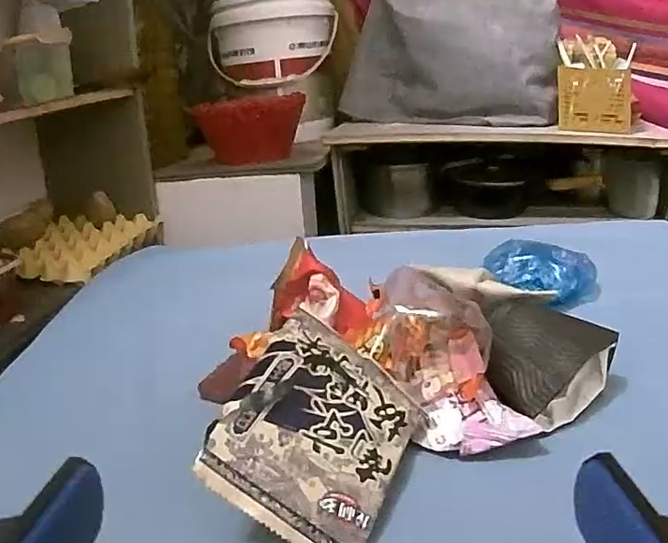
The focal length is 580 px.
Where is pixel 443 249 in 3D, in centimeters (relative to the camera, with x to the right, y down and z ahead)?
(11.9, -2.5, 62.2)

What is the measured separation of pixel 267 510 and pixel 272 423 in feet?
0.140

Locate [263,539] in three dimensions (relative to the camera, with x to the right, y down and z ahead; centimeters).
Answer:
(-3.6, 13.6, 26.9)

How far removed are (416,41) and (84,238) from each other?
2.574 feet

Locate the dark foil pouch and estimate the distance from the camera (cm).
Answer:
[549, 368], 32.4 cm

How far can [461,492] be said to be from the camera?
0.946 ft

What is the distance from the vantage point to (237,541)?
0.267 metres

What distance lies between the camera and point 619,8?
49.22 inches

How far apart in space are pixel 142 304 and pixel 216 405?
214mm

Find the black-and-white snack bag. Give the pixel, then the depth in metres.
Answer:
(311, 438), 0.273 metres

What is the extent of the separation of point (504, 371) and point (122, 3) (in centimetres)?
100.5

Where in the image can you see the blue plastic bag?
(540, 270)

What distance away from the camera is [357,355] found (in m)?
0.323

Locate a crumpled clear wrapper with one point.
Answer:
[433, 345]

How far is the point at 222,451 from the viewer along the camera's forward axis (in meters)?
0.252

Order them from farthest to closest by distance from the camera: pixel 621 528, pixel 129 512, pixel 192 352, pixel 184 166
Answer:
pixel 184 166
pixel 192 352
pixel 129 512
pixel 621 528

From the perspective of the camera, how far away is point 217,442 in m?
0.253

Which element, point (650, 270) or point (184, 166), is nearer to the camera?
point (650, 270)

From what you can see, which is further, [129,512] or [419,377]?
[419,377]

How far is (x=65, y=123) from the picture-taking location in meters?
1.083

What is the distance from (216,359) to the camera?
449 mm

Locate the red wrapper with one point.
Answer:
(320,298)
